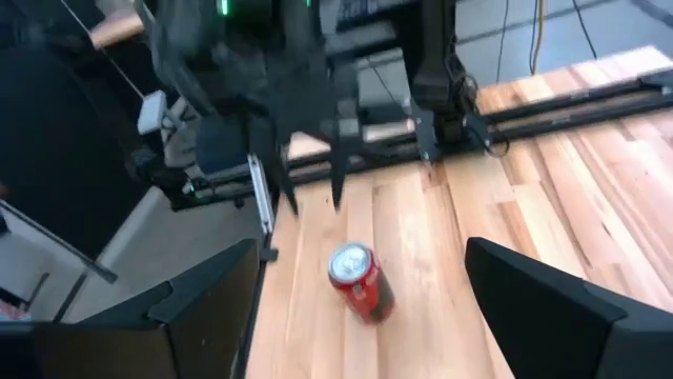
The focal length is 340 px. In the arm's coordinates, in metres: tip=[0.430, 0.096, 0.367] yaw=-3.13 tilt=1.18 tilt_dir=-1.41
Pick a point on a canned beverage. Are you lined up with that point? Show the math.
Canned beverage: at (359, 279)
Going straight down, the gripper lands: below the image
Gap right in the image: about -0.068 m
Gap up in the image: about 0.148 m
Image right, in the arm's axes = (cos(yaw), sin(yaw)) = (cos(-3.13), sin(-3.13)) = (-1.000, -0.012)
Image up, in the arm's axes = (-sin(yaw), cos(yaw)) = (0.012, -1.000)
Move = gap right * image right + gap up * image up = -0.068 * (-1.000, -0.012) + 0.148 * (0.012, -1.000) = (0.070, -0.147) m
New position = tip + move = (0.430, 0.096) + (0.070, -0.147) = (0.500, -0.051) m
Distance to move = sqrt(0.070^2 + (-0.147)^2) = 0.163 m
Lined up (within 0.02 m)? 0.163 >= 0.02, so no
